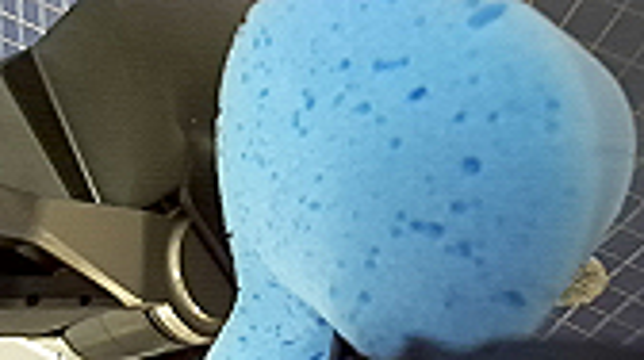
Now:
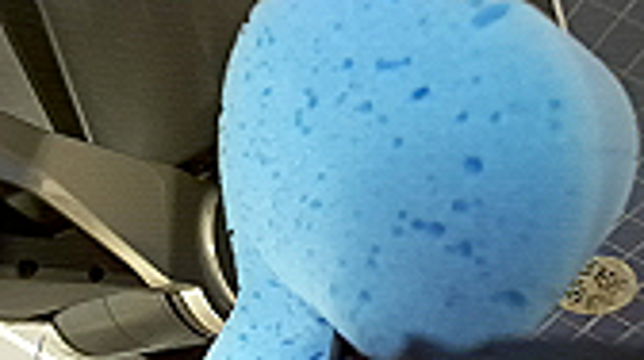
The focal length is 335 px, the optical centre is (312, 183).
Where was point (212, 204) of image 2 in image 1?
[177, 237]
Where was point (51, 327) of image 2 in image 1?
[62, 341]
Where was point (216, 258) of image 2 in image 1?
[182, 280]
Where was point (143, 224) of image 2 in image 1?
[120, 258]
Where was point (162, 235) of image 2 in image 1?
[136, 266]
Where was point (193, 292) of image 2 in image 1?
[164, 308]
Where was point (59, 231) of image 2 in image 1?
[56, 270]
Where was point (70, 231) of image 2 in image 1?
[64, 269]
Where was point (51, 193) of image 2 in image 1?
[46, 241]
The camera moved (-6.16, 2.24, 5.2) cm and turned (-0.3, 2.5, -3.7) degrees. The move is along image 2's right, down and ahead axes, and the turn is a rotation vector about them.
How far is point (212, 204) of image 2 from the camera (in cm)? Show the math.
In image 1: (177, 237)
Lens distortion: small
Corrected for the turn = (177, 237) rotated by (0.3, -2.5, 3.7) degrees = (157, 227)
Disparity in x = 157 - 212 = -55 px
Pixels from centre = 157 - 312 = -155 px
Depth = (focal length * move right - pixels from centre * move ahead) / disparity = (335 * (-6.16) - (-155) * 5.2) / (-55) = (-2063.6 - (-806)) / (-55) = -1257.6 / (-55) = 22.9 cm
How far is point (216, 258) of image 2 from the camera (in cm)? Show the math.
In image 1: (182, 280)
Lens distortion: small
Corrected for the turn = (182, 280) rotated by (0.3, -2.5, 3.7) degrees = (159, 271)
Disparity in x = 159 - 216 = -57 px
Pixels from centre = 159 - 312 = -153 px
Depth = (focal length * move right - pixels from centre * move ahead) / disparity = (335 * (-6.16) - (-153) * 5.2) / (-57) = (-2063.6 - (-795.6)) / (-57) = -1268 / (-57) = 22.2 cm
